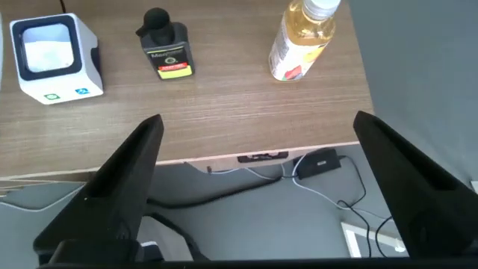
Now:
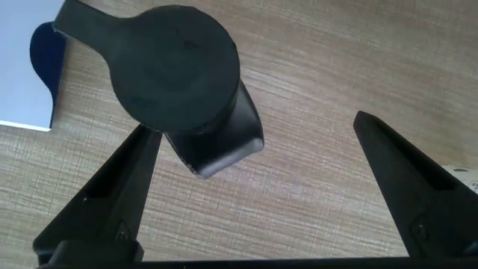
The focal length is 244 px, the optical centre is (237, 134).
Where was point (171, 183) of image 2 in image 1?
[162, 98]
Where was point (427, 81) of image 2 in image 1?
[254, 23]
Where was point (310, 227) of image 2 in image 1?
[229, 95]
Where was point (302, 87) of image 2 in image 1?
[203, 43]
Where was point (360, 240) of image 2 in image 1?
[253, 93]
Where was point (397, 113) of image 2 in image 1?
[247, 39]
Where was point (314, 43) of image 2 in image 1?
[201, 25]
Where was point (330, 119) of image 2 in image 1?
[220, 51]
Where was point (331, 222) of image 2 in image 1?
[238, 90]
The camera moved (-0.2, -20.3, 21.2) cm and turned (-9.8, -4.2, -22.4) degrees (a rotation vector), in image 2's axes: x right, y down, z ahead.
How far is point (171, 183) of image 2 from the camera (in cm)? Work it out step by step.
In image 1: (162, 98)
Lens distortion: small
Without the rotation = (162, 98) rotated by (9.8, 4.2, 22.4) degrees = (206, 32)
Disparity in y = 32 - 183 = -151 px
Pixels from centre = 32 - 134 = -102 px
Depth = (focal length * move down - pixels from centre * move ahead) / disparity = (244 * (-20.3) - (-102) * 21.2) / (-151) = (-4953.2 - (-2162.4)) / (-151) = -2790.8 / (-151) = 18.5 cm
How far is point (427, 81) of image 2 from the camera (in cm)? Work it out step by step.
In image 1: (254, 23)
Lens distortion: small
Without the rotation = (254, 23) rotated by (9.8, 4.2, 22.4) degrees = (329, -12)
Disparity in x = 329 - 427 = -98 px
Pixels from centre = 329 - 237 = 92 px
Depth = (focal length * move right - pixels from centre * move ahead) / disparity = (244 * (-0.2) - 92 * 21.2) / (-98) = (-48.8 - 1950.4) / (-98) = -1999.2 / (-98) = 20.4 cm
